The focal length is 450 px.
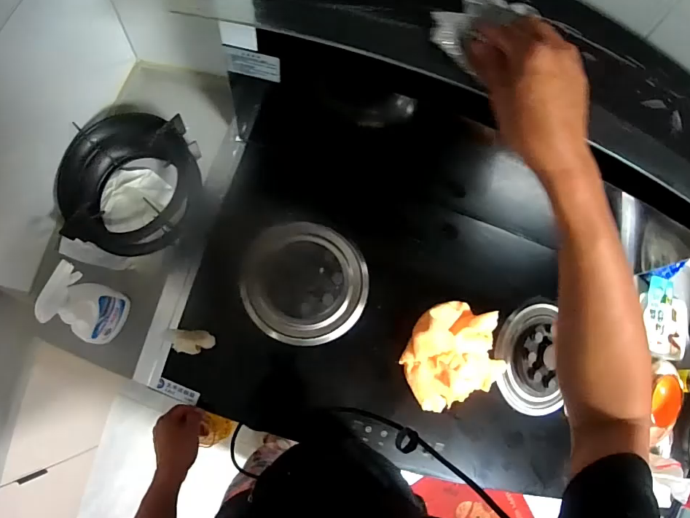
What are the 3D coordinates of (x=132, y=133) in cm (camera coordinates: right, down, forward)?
(-37.3, -22.7, 71.0)

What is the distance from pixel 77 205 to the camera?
634 mm

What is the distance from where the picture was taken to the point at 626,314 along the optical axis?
0.328 metres

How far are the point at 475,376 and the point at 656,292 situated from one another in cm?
51.6

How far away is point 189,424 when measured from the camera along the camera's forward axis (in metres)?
0.629

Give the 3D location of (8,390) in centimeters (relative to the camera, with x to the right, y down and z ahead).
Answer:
(-64.1, 27.1, 66.4)

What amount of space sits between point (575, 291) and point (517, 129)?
140 mm

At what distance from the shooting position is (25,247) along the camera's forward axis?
616mm

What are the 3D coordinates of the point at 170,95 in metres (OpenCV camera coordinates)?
(-0.342, -0.334, 0.811)

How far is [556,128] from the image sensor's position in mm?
302

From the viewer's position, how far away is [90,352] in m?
0.708

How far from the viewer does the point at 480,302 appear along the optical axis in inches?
38.02

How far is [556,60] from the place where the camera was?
29.1 centimetres

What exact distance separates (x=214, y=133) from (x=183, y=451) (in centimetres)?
58.3

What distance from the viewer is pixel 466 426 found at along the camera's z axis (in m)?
0.783
